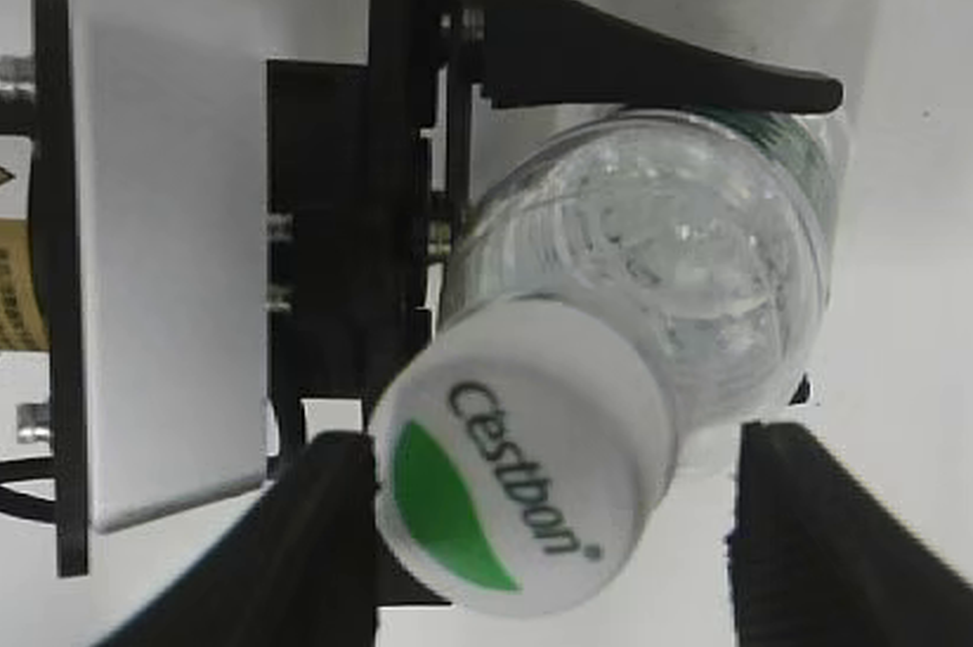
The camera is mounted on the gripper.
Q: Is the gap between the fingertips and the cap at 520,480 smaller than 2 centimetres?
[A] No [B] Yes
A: B
